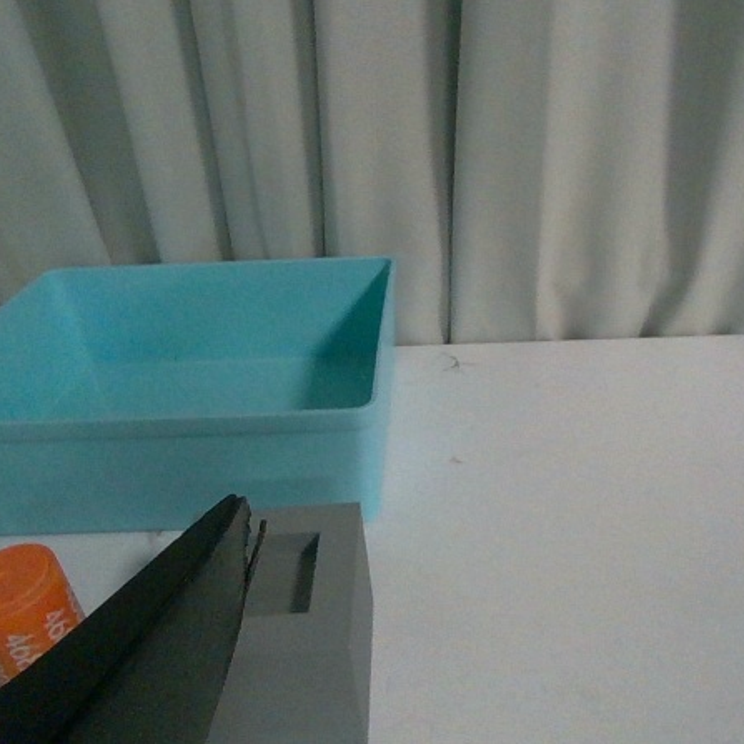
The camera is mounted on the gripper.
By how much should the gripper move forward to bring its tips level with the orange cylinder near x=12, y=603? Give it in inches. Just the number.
5.1
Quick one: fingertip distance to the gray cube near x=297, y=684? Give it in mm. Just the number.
228
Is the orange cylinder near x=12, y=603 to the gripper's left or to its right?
left
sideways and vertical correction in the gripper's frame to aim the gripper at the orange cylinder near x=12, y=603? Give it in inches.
left by 8.1, then down by 7.3
